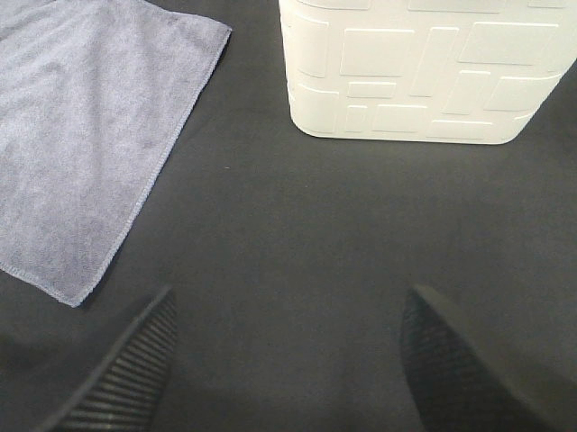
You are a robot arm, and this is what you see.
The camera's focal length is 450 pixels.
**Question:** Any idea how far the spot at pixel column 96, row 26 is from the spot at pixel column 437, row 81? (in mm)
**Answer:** 384 millimeters

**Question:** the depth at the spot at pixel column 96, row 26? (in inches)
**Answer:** 20.2 inches

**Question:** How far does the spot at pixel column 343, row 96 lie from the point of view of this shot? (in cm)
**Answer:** 37.3 centimeters

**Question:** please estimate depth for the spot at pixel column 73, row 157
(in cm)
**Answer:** 40.9 centimeters

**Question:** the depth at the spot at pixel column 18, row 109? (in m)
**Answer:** 0.442 meters

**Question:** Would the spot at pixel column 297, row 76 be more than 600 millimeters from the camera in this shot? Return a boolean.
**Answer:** false

